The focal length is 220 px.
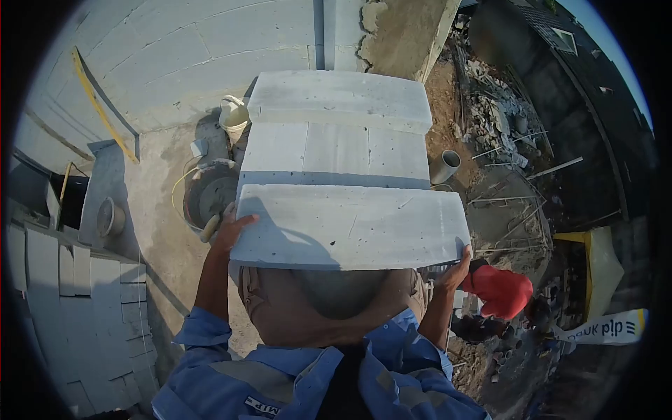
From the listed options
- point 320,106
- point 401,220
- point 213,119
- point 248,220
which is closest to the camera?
point 248,220

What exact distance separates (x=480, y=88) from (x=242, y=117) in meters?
6.638

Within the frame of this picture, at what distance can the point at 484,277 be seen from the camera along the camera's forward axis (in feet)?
3.929

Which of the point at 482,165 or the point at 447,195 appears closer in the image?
the point at 447,195

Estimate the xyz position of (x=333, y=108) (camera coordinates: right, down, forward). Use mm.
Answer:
(-5, -317, 589)

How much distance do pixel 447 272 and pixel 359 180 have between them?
0.351 metres

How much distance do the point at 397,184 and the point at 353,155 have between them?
6.24 inches

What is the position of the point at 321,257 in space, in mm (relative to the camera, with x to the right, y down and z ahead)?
(-29, 92, 454)

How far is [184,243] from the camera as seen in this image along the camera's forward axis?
0.807 meters

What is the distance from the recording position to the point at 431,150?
4.332 metres

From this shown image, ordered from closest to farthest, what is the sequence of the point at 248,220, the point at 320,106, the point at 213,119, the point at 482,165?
1. the point at 248,220
2. the point at 320,106
3. the point at 213,119
4. the point at 482,165

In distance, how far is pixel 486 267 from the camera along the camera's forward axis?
1.245 meters

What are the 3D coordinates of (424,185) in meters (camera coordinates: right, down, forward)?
(0.282, -0.089, 0.628)

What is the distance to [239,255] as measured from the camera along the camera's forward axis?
0.442 m

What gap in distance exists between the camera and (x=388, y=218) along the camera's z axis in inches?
19.73

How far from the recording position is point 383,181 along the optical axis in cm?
61.7

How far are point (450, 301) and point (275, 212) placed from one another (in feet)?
1.563

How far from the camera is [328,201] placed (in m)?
0.510

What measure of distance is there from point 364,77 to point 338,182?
387 mm

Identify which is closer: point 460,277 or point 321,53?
point 460,277

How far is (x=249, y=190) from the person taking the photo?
50.2 centimetres

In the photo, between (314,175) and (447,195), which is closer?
(447,195)

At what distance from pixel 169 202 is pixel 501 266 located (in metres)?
5.018
